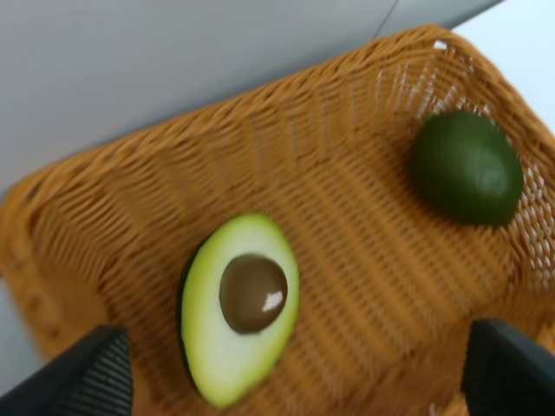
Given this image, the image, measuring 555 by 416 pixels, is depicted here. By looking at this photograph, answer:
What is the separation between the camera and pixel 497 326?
0.373 ft

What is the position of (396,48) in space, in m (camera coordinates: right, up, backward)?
(0.069, 0.098, -0.317)

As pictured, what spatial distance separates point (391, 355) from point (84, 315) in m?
0.17

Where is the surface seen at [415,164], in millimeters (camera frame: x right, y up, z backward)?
(86, 30, -339)

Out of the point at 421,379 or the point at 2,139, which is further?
the point at 421,379

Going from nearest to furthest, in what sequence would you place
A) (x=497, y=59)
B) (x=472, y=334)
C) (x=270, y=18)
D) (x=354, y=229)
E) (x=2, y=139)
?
(x=472, y=334)
(x=2, y=139)
(x=270, y=18)
(x=354, y=229)
(x=497, y=59)

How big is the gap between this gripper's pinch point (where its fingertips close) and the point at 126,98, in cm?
17.8

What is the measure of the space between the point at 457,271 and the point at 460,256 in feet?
0.04

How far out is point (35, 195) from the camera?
0.780 feet

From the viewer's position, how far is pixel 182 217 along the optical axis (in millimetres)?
307

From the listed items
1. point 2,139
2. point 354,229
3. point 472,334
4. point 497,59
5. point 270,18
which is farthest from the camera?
point 497,59

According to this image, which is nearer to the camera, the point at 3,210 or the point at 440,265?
the point at 3,210

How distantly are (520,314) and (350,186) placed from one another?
0.13 m

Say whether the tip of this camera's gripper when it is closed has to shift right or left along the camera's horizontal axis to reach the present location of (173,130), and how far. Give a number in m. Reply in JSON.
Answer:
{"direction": "left", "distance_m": 0.057}

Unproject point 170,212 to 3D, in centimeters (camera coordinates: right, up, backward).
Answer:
(-6.4, -0.1, -30.0)

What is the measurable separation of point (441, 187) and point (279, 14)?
0.463ft

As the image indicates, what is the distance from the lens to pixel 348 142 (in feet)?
1.16

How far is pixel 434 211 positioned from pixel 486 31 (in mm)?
189

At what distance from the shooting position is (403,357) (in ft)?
1.02

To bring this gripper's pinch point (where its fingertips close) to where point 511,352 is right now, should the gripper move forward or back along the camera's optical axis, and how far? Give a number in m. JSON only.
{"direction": "back", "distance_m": 0.022}

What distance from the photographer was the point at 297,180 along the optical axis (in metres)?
0.34

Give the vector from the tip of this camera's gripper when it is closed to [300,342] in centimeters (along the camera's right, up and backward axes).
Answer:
(0.7, -4.4, -17.5)

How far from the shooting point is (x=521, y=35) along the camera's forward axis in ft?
1.49

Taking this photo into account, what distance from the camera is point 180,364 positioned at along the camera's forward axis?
279 millimetres

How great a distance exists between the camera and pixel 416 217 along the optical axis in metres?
0.35

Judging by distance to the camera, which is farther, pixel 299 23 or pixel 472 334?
pixel 299 23

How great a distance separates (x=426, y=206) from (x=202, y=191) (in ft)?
0.50
